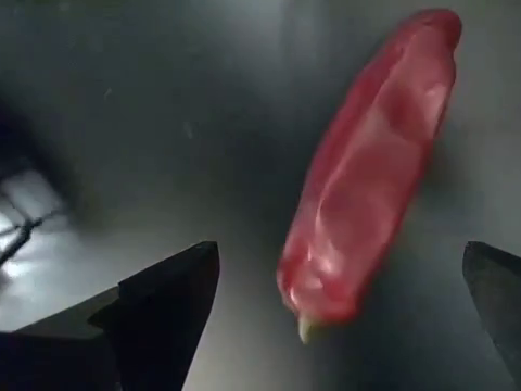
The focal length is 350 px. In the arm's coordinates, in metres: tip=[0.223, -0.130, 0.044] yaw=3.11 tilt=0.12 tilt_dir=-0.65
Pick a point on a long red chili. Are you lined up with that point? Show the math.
Long red chili: pixel (366, 173)
Spot straight below the gripper: (347, 242)
Offset right in the image ≈ 0.006 m
Offset up in the image ≈ 0.024 m
Image right, in the arm's axes = (cos(yaw), sin(yaw)) = (cos(3.11), sin(3.11)) = (-1.000, 0.032)
Image up, in the arm's axes = (-sin(yaw), cos(yaw)) = (-0.032, -1.000)
Move = offset right × image right + offset up × image up = 0.006 × (-1.000, 0.032) + 0.024 × (-0.032, -1.000) = (-0.007, -0.024) m
Goal = tip + move = (0.223, -0.130) + (-0.007, -0.024) = (0.216, -0.154) m
Distance to move = √((-0.007)² + (-0.024)²) = 0.025 m
Lined up (within 0.02 m)? 0.025 ≥ 0.02, so no
